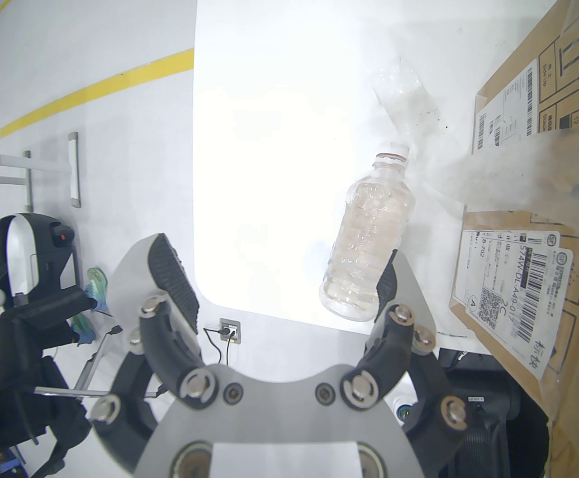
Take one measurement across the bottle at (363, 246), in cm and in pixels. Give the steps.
Actual size ≈ 17.8 cm
Edge pixels: (340, 316), (399, 144)
Size in the image = √((399 - 340)² + (316 - 144)²) = 182 px
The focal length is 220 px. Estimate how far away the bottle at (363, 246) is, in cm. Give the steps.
Distance = focal length · actual size / size in the image = 220 · 17.8 / 182 = 21.5 cm
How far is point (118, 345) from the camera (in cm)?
135.5
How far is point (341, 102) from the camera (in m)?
0.254
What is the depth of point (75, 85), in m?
1.259
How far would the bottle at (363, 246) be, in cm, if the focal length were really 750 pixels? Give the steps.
Distance = focal length · actual size / size in the image = 750 · 17.8 / 182 = 73.4 cm
